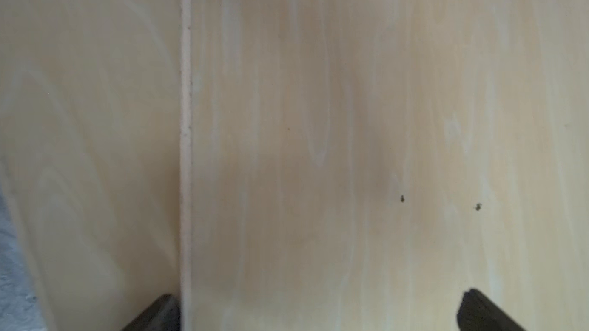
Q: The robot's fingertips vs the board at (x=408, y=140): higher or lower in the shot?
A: lower
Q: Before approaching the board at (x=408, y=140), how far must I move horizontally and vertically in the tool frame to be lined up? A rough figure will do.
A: 4 centimetres right, 3 centimetres up
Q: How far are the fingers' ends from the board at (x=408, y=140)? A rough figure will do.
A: approximately 8 centimetres
